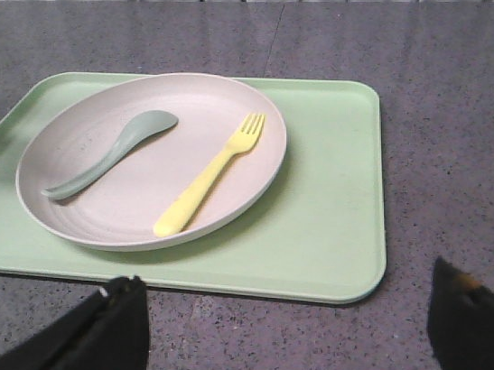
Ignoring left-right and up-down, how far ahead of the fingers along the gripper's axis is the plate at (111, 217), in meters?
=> approx. 0.232 meters
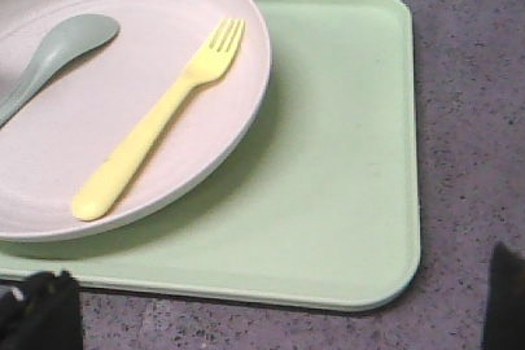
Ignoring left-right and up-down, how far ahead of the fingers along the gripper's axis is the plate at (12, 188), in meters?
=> approx. 0.231 meters
